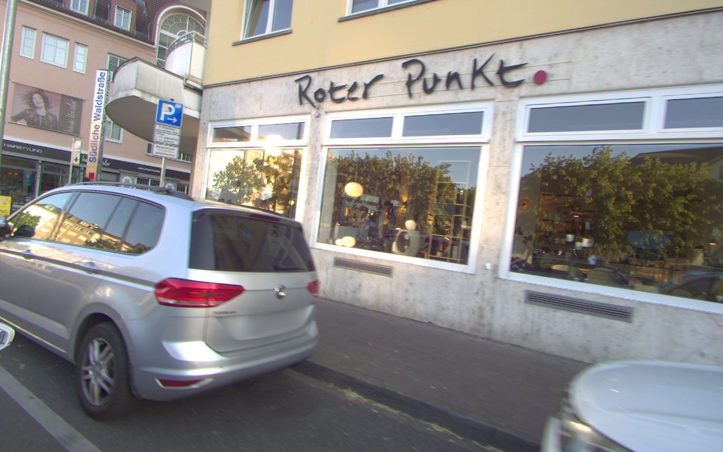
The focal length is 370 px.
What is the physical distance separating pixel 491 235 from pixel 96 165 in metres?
15.7

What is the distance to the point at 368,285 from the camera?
21.8 feet

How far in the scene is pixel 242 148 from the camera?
8604mm

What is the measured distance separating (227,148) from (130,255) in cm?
669

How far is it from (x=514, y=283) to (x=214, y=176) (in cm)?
751

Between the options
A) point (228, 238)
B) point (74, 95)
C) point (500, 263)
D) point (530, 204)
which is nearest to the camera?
point (228, 238)

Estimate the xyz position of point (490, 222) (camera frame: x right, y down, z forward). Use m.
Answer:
(1.92, -0.19, 5.63)

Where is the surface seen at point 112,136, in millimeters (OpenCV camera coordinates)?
(-15484, -5904, 22988)

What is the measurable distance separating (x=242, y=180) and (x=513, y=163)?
7.36 metres

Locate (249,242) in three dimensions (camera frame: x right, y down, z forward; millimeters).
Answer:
(-864, 42, 2813)

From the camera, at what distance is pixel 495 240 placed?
18.3 ft

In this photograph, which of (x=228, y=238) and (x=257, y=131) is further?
(x=257, y=131)

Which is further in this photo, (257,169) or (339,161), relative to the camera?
(257,169)

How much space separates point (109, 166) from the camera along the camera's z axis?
22.6 meters

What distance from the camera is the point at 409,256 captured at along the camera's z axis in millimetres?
6534

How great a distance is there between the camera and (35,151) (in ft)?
67.2

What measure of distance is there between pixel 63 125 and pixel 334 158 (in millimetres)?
21905

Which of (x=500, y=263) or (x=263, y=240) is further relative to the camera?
(x=500, y=263)

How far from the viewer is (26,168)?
81.3ft

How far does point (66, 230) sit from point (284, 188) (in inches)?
492

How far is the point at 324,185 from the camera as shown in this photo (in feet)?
23.9

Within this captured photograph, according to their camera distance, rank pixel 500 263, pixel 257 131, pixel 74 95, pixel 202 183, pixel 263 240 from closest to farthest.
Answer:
pixel 263 240
pixel 500 263
pixel 257 131
pixel 202 183
pixel 74 95

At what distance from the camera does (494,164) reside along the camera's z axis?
5.59 metres
